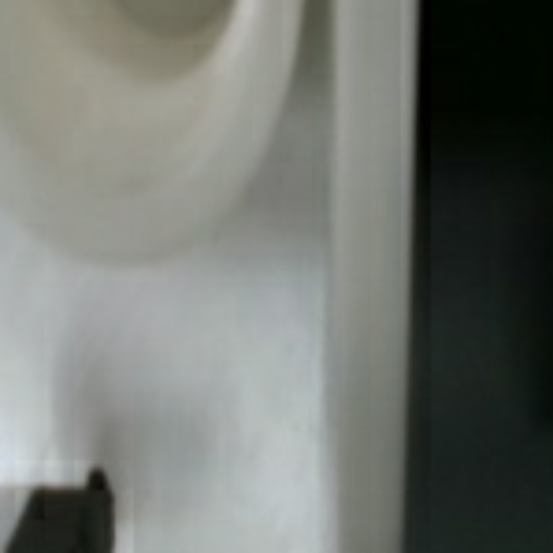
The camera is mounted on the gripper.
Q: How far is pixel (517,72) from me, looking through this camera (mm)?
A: 104
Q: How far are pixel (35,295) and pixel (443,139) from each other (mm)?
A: 75
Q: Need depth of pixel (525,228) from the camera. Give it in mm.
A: 111
